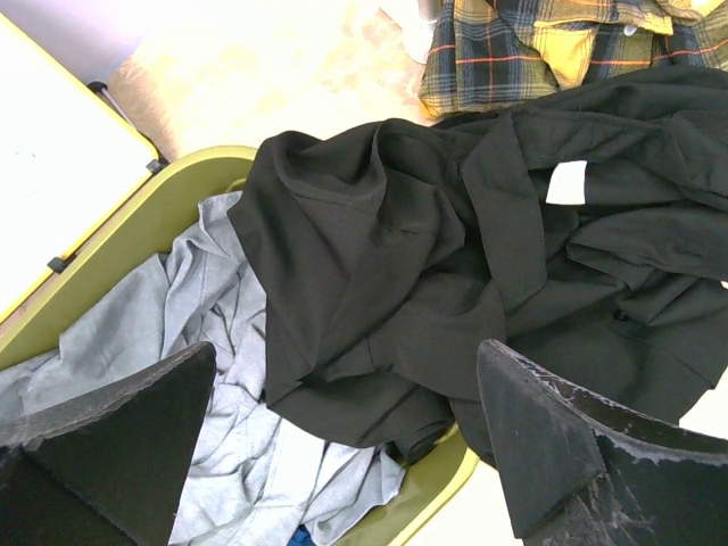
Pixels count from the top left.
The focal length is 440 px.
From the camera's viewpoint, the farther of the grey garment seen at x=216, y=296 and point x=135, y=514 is the grey garment seen at x=216, y=296.
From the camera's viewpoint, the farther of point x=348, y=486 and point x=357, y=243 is point x=348, y=486.
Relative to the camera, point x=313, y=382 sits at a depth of 0.33 meters.
